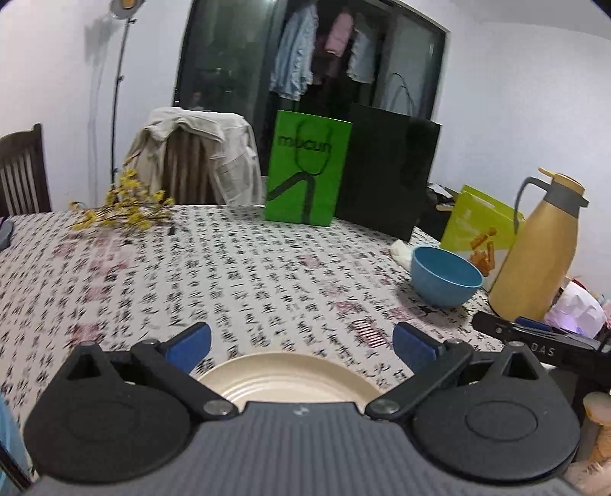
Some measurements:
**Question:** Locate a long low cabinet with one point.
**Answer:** There isn't a long low cabinet in this view.

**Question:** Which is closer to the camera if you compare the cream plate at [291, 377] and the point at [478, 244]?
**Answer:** Of the cream plate at [291, 377] and the point at [478, 244], nearest the camera position is the cream plate at [291, 377].

